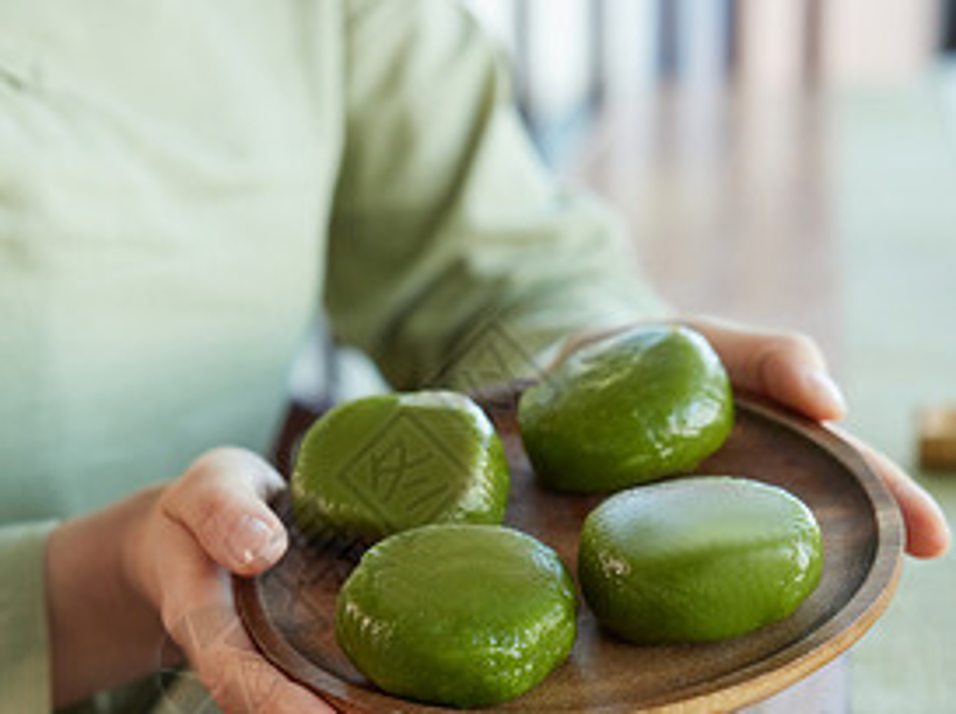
[INFO] the wooden plate depth value: 78.6 cm
